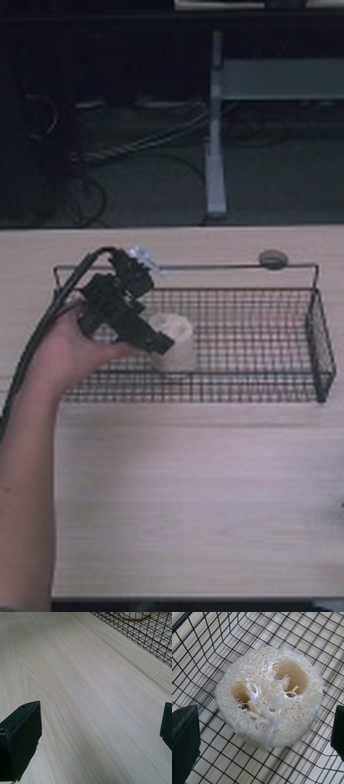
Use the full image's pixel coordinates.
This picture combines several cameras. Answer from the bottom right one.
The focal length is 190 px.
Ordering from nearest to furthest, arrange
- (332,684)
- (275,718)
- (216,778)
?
1. (275,718)
2. (216,778)
3. (332,684)

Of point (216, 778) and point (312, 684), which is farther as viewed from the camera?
point (216, 778)

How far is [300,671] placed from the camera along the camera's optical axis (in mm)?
112

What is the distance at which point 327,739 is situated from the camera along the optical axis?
0.612ft

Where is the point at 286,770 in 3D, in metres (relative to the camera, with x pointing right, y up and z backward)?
(0.025, -0.066, -0.176)

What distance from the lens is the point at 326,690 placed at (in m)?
0.199

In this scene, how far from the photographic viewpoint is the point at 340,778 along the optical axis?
0.179 m

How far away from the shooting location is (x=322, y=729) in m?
0.189

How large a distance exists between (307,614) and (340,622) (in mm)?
37

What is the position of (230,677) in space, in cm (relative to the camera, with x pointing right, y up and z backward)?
(-1.6, 1.2, -11.4)

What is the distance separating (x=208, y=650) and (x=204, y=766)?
114 mm

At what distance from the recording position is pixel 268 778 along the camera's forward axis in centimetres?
17.2

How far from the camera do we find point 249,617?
21.5 centimetres

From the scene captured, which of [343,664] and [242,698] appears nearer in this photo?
[242,698]

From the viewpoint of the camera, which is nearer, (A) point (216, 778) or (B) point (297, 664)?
(B) point (297, 664)

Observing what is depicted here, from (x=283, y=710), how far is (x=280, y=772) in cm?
9.4

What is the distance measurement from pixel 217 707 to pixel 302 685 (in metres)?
0.100

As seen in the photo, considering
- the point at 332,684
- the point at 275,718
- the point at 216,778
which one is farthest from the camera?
the point at 332,684

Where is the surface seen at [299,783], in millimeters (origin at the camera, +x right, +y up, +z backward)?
(37, -77, -174)

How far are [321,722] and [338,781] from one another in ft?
0.182

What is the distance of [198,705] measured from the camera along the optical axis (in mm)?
184

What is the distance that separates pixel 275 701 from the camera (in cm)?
10.6

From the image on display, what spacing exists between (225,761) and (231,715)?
84mm
